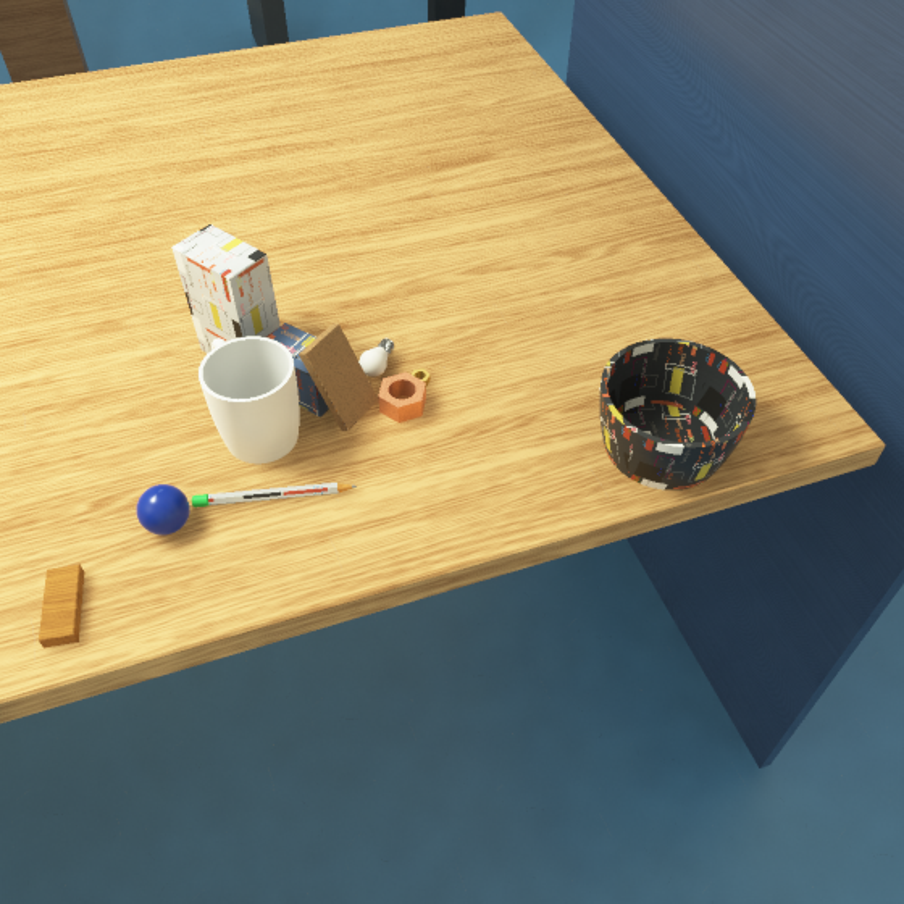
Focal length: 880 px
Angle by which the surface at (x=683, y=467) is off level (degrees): 81
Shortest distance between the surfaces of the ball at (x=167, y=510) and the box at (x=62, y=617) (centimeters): 5.2
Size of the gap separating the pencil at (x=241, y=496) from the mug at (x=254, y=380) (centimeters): 3.2
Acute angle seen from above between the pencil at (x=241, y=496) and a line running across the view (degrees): 7
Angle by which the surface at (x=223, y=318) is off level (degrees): 90
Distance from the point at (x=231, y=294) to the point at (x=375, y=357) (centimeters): 13.8
